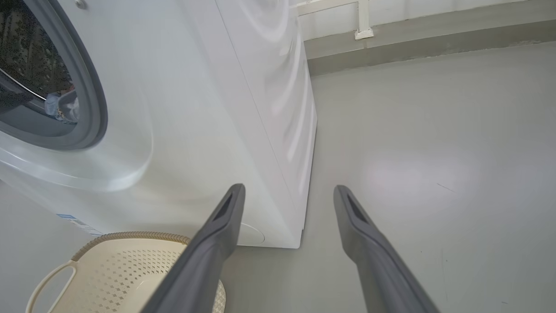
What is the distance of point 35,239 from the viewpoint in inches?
26.99

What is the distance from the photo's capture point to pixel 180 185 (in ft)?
1.014

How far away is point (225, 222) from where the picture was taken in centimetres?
7.9

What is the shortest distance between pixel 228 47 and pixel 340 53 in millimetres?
751

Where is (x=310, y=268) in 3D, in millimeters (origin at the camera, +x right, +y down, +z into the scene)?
(57, 199, 399)

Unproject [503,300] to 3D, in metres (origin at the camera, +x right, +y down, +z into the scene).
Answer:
(0.314, 0.201, 0.290)

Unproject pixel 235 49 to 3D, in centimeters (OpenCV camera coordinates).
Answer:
(-4.1, -10.4, 21.5)

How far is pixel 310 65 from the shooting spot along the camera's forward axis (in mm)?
877

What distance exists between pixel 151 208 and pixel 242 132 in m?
0.262

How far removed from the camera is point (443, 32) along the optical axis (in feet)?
2.507

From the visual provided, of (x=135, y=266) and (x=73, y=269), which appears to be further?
(x=135, y=266)

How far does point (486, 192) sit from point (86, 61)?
63.1 centimetres

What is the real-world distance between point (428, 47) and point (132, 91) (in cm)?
94.6

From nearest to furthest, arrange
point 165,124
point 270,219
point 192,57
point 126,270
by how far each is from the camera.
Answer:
point 192,57
point 165,124
point 270,219
point 126,270

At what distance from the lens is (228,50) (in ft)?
0.662

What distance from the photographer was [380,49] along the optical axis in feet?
2.649

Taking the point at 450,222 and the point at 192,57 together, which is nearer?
the point at 192,57

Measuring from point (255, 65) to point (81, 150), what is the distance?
0.290m

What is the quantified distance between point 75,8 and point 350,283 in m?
0.472

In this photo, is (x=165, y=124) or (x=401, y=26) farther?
(x=401, y=26)

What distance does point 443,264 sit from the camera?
34.4 cm

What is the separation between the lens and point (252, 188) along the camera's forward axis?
28.0 cm

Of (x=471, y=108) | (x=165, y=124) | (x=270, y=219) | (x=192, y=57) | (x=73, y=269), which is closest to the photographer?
(x=192, y=57)
